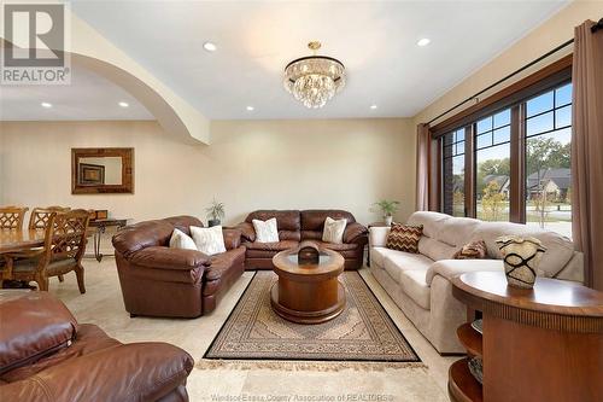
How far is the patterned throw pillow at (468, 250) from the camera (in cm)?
226.8
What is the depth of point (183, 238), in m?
2.977
